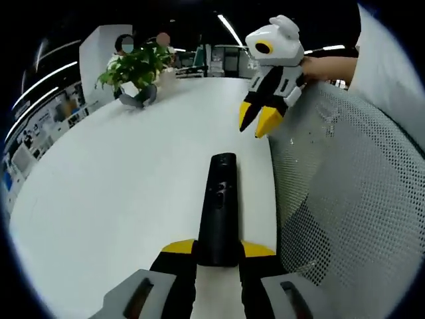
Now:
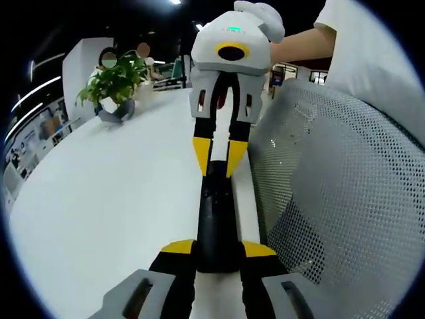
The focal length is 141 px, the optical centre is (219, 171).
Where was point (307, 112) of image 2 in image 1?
[327, 114]
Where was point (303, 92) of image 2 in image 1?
[326, 94]
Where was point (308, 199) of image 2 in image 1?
[320, 200]
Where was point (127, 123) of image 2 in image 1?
[149, 108]
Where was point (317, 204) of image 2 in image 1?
[328, 205]
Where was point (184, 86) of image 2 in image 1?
[205, 75]
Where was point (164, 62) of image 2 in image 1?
[184, 50]
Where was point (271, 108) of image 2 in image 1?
[295, 106]
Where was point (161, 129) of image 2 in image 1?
[182, 116]
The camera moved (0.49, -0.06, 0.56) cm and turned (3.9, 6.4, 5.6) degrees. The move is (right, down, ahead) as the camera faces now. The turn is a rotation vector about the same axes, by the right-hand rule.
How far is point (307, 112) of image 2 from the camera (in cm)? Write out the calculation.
Match in image 1: (327, 114)
Lens distortion: too large to triangulate
Depth ≈ 16.4 cm
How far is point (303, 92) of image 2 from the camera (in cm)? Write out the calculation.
Match in image 1: (326, 94)
Lens distortion: too large to triangulate
Depth ≈ 17.0 cm
